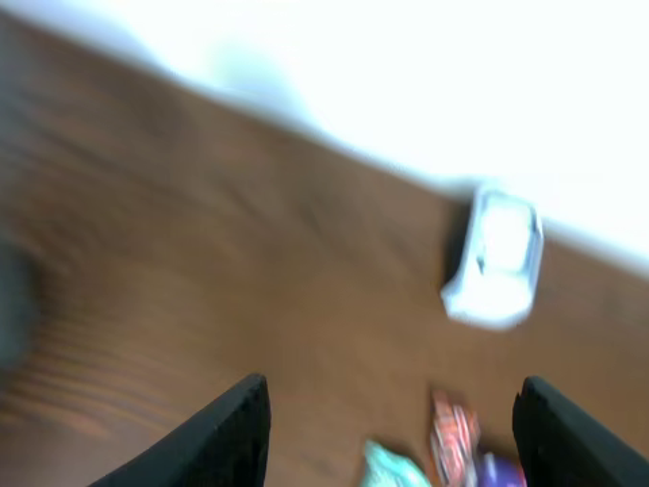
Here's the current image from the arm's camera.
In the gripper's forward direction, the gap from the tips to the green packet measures 21 cm.
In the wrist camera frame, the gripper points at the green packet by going down.
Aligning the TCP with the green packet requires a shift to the right.
